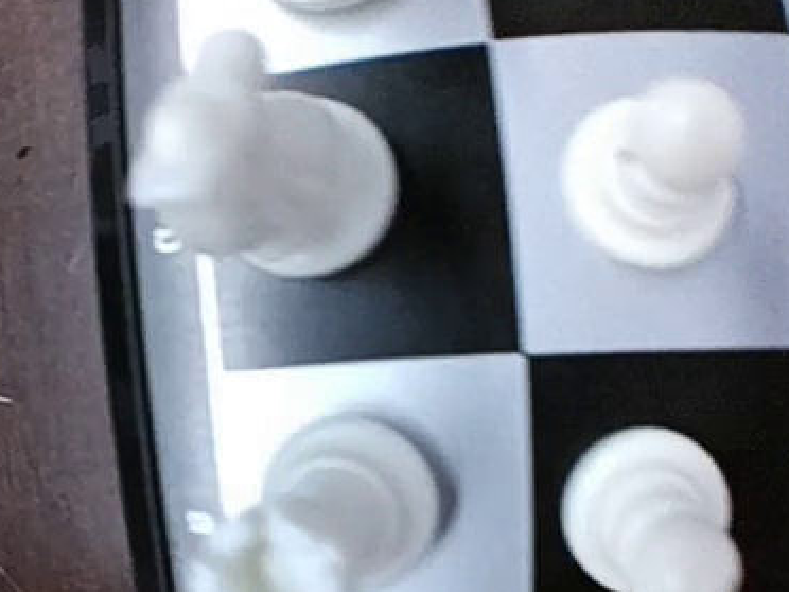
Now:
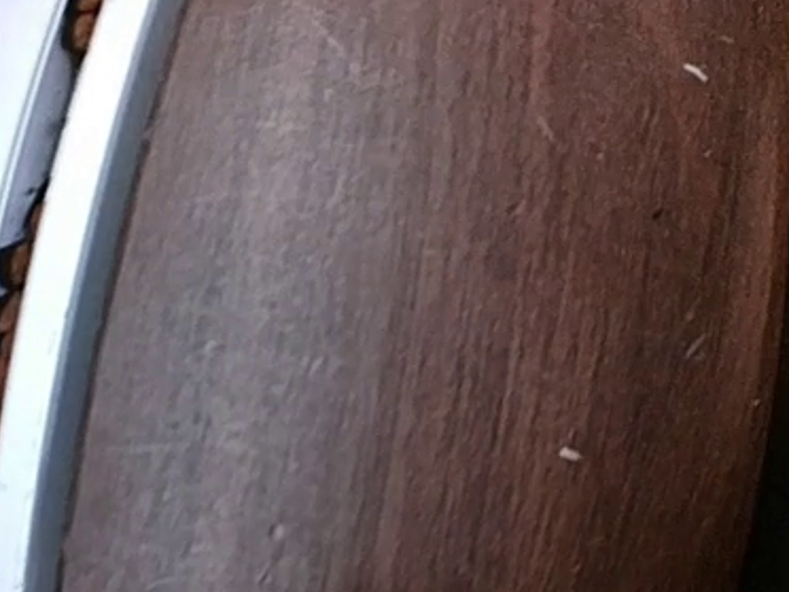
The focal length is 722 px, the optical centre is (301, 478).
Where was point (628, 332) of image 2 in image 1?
[18, 273]
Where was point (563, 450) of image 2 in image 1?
out of view
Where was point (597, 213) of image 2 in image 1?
out of view
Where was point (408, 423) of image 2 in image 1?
out of view
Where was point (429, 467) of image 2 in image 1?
out of view
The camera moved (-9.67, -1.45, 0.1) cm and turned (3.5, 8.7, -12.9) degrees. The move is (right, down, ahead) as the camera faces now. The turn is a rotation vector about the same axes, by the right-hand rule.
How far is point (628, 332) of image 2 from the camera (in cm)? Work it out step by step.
In image 1: (18, 273)
Lens distortion: too large to triangulate
Depth by eye ≈ 9.4 cm
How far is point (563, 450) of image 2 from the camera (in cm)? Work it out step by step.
In image 1: out of view, so can't triangulate
Depth by eye ≈ 9.8 cm
